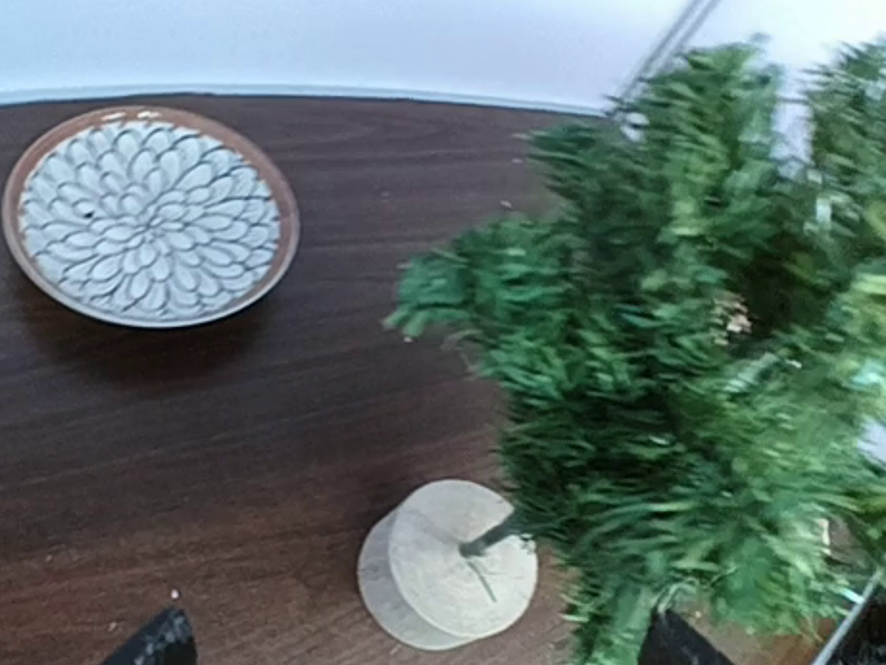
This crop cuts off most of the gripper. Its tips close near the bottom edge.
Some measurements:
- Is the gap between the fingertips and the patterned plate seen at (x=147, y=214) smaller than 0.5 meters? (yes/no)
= Yes
